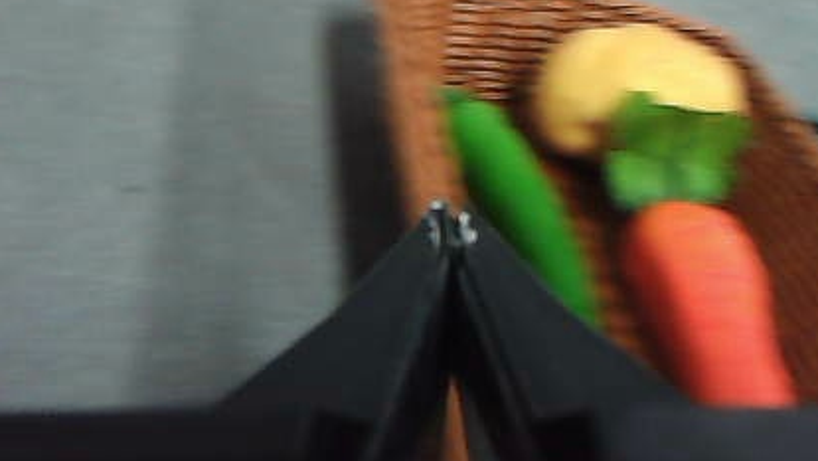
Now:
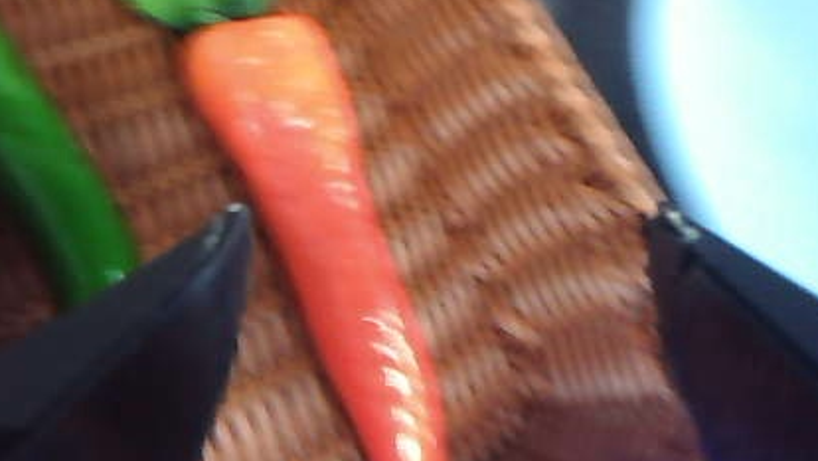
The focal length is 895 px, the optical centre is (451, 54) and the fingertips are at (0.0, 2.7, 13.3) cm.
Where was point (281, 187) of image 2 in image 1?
[701, 315]
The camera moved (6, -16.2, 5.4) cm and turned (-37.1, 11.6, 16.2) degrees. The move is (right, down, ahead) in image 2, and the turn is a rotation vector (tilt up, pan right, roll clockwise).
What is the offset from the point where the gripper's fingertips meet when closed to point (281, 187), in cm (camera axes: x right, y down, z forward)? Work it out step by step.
Match in image 1: (701, 315)
Lens distortion: small
Without the rotation = (701, 315) rotated by (37.1, -11.6, -16.2) degrees = (494, -337)
Parallax in y = -337 - 187 = -524 px
Pixels from centre = -337 - 54 = -391 px
Depth = (focal length * move down - pixels from centre * move ahead) / parallax = (895 * (-16.2) - (-391) * 5.4) / (-524) = (-14499 - (-2111.4)) / (-524) = -12387.6 / (-524) = 23.6 cm
Right of the camera = (x - centre x) * depth / focal length = (281 - 451) * 23.6 / 895 = -4.5 cm
Down from the camera = (y - centre y) * depth / focal length = (187 - 54) * 23.6 / 895 = 3.5 cm
Offset = (right, down, depth) - fingertips = (-4.5, 3.5, 23.6) - (0.0, 2.7, 13.3) = (-4.5, 0.8, 10.3) cm
Would the fingertips close on that exact spot? no
